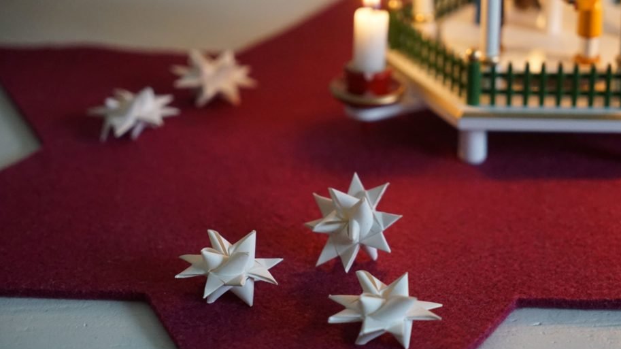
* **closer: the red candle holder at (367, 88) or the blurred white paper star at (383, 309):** The blurred white paper star.
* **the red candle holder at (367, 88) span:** 32 mm.
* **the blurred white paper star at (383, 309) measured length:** 39 mm.
